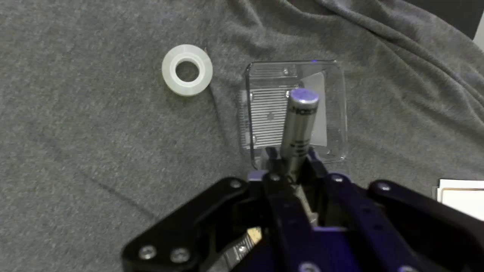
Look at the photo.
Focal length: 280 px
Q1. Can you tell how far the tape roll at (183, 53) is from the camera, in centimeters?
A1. Approx. 29.5 centimeters

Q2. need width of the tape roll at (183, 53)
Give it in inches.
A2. Approx. 2.1 inches

